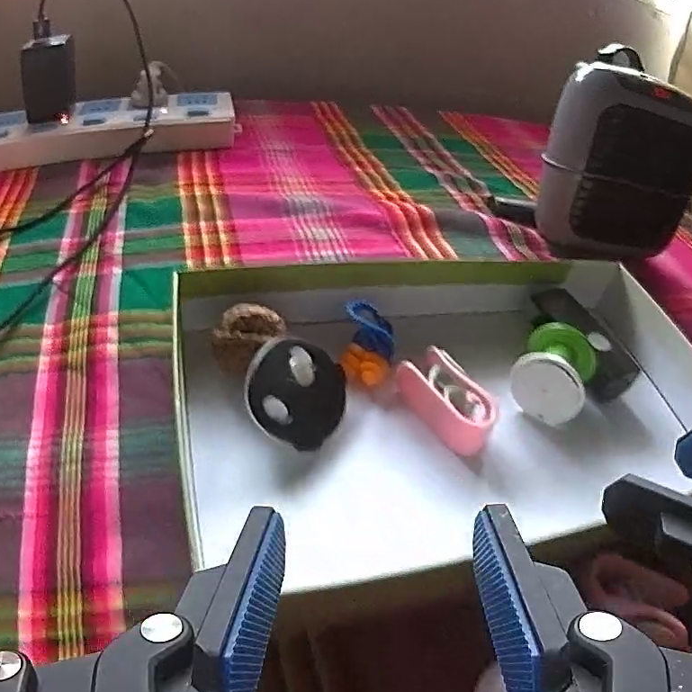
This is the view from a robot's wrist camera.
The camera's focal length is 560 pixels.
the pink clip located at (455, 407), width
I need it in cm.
2.6 centimetres or so.
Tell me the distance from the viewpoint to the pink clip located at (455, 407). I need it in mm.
Around 230 millimetres.
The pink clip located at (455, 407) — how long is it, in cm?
4.5 centimetres end to end.
